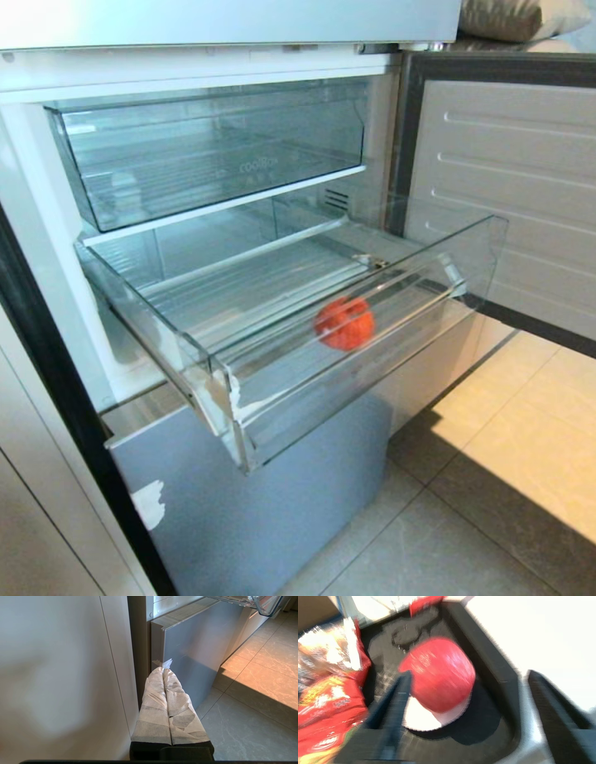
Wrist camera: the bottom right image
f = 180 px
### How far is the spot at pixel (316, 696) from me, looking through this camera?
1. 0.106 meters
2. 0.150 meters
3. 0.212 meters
3

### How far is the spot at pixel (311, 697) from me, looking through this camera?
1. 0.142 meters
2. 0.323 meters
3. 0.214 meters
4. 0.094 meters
3

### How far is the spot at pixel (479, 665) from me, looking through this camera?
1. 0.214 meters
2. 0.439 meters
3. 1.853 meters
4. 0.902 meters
1

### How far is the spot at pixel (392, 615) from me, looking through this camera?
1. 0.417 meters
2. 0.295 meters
2

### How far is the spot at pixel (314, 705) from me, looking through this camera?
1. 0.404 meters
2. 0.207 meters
2

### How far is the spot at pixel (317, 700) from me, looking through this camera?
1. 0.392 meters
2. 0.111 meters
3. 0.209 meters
3

